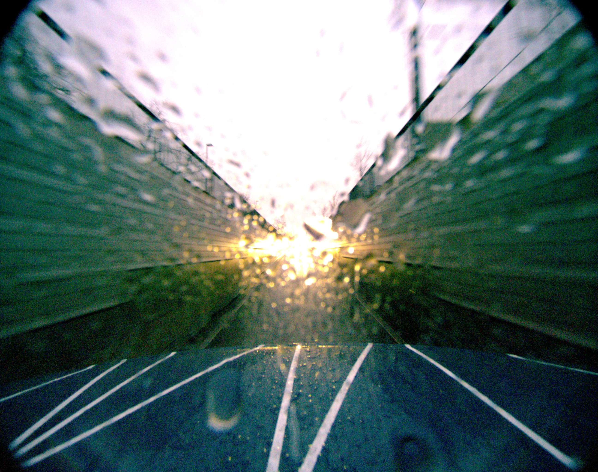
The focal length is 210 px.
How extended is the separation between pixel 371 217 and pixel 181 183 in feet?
16.9

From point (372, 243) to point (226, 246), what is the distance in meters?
5.09

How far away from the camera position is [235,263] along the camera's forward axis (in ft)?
28.8

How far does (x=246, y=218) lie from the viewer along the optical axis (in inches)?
454

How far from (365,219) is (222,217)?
4.90 m

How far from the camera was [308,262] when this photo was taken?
1333 centimetres

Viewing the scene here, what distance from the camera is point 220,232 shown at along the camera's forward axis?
7.18m

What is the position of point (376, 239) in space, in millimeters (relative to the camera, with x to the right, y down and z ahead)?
(2115, 19, 5815)

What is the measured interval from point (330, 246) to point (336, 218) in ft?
7.05

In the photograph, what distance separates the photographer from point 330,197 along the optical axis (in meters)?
22.6

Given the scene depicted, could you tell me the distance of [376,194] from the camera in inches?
236

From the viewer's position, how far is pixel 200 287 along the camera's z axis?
5.75m

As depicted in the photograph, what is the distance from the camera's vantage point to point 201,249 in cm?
580

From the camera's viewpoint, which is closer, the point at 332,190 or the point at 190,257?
the point at 190,257

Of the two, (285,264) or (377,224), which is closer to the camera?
(377,224)

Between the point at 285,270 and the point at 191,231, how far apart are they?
589 centimetres

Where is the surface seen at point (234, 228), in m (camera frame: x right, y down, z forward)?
(-2.71, -0.42, 8.73)

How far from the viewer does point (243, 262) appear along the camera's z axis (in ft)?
32.6

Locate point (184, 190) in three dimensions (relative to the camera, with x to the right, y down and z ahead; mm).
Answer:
(-2810, -1148, 5099)

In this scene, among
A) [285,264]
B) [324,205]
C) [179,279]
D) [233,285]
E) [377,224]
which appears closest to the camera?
[179,279]

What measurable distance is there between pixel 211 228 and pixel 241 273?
11.7ft

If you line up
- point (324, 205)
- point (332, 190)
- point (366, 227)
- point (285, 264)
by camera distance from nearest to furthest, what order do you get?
point (366, 227) < point (285, 264) < point (332, 190) < point (324, 205)
